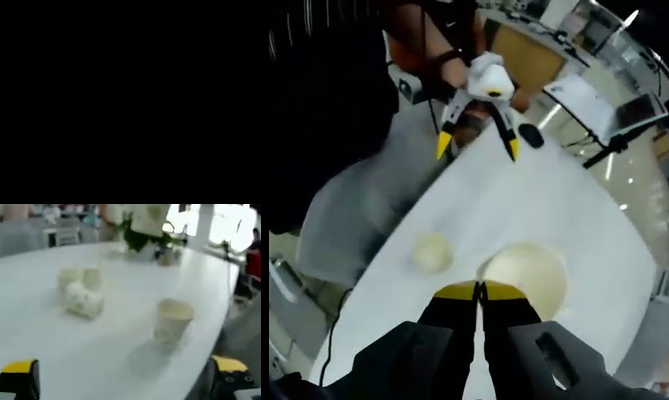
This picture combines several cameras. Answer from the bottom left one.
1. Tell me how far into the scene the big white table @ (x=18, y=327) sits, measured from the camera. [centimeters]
28.3 centimeters
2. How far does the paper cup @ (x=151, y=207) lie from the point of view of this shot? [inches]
7.5 inches
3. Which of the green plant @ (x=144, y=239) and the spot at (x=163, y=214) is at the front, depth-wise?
the spot at (x=163, y=214)
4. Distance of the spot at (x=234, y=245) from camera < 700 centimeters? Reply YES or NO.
YES
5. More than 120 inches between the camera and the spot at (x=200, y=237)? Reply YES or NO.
YES
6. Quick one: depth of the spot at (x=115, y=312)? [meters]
0.406 meters
